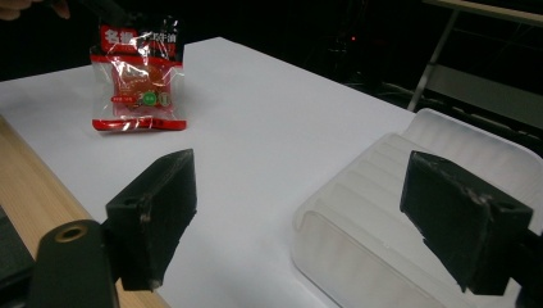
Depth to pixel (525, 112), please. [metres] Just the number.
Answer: 1.408
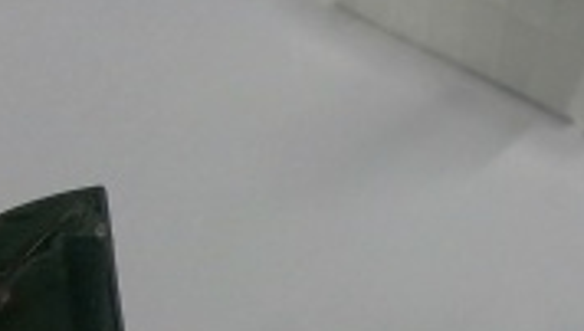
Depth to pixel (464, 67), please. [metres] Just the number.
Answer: 0.410
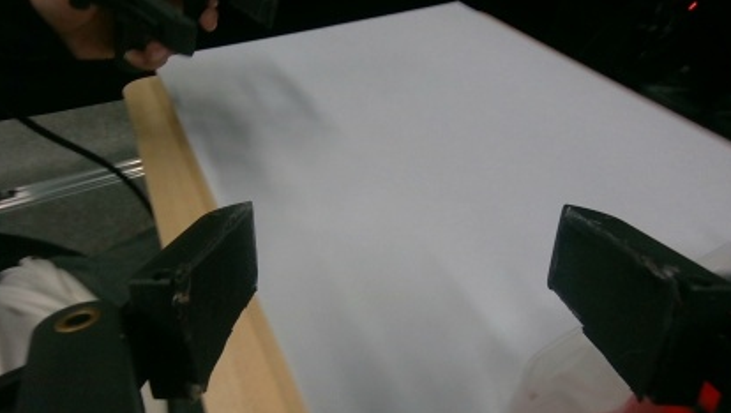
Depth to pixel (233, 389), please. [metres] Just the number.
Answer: 0.241
